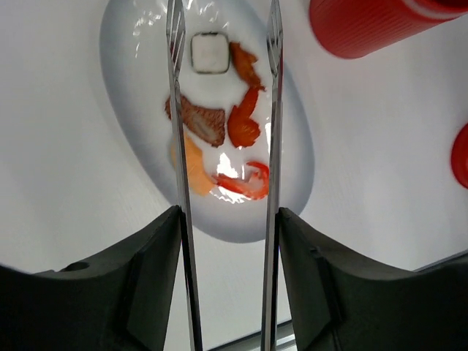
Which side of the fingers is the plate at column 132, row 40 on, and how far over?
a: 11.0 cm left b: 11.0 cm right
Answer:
a
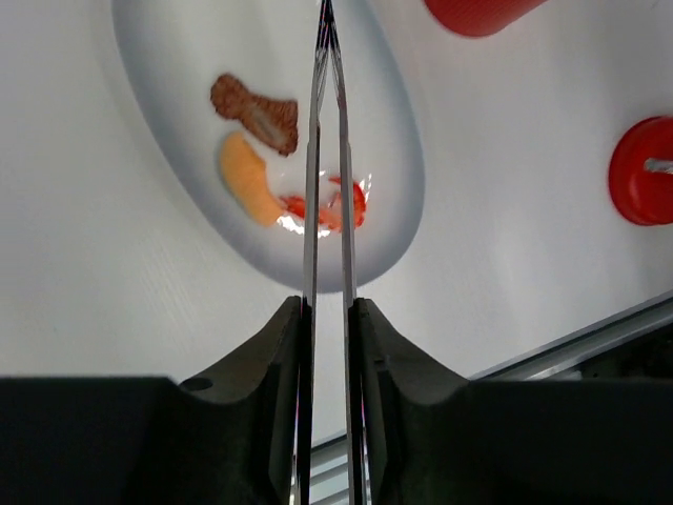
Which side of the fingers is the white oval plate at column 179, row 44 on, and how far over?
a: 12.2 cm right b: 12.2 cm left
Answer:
b
